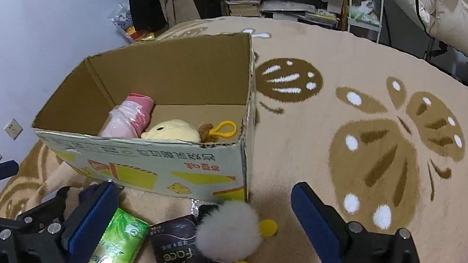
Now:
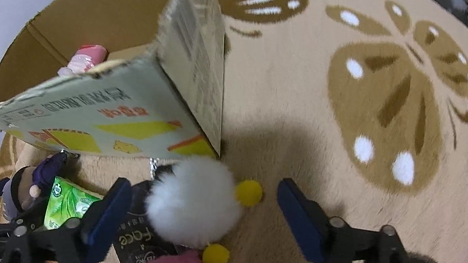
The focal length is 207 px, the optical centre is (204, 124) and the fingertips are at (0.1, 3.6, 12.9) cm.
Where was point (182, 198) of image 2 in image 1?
[225, 228]
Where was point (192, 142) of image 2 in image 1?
[234, 190]
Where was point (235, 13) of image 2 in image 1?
[264, 90]
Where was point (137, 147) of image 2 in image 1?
[190, 190]
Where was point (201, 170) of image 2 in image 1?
[238, 210]
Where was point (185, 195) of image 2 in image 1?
[227, 226]
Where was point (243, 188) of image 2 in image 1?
[264, 225]
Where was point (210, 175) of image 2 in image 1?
[244, 214]
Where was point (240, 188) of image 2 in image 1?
[262, 224]
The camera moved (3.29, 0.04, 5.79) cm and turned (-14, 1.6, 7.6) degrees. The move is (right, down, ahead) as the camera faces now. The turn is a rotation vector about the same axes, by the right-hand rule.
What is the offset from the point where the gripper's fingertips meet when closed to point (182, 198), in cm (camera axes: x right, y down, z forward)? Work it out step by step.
Same point in image 1: (225, 228)
Lens distortion: too large to triangulate
Estimated depth ≈ 10.9 cm
Right of the camera ≈ -1.3 cm
Down from the camera ≈ 4.1 cm
From the fingertips = (right, down, depth) − fingertips = (-1.3, 4.1, 10.9) − (0.1, 3.6, 12.9) = (-1.4, 0.5, -2.0) cm
Is that point where the fingertips would close? yes
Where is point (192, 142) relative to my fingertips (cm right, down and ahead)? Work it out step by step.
Same point in image 1: (234, 190)
Lens distortion: small
Corrected for the turn = (234, 190) rotated by (14, -1.6, -7.6) degrees = (232, 133)
Shift in x = 232 − 192 = 40 px
Pixels from centre = 232 − 204 = 28 px
Depth = (focal length × move right − pixels from centre × move ahead) ÷ shift = (207 × 3.29 − 28 × 5.79) ÷ 40 = (681.03 − 162.12) ÷ 40 = 518.91 ÷ 40 = 13.0 cm
Right of the camera = (x − centre x) × depth ÷ focal length = (192 − 204) × 13.0 ÷ 207 = -0.8 cm
Down from the camera = (y − centre y) × depth ÷ focal length = (142 − 124) × 13.0 ÷ 207 = 1.1 cm
From the fingertips = (right, down, depth) − fingertips = (-0.8, 1.1, 13.0) − (0.1, 3.6, 12.9) = (-0.9, -2.5, 0.1) cm
Is that point where the fingertips would close? no
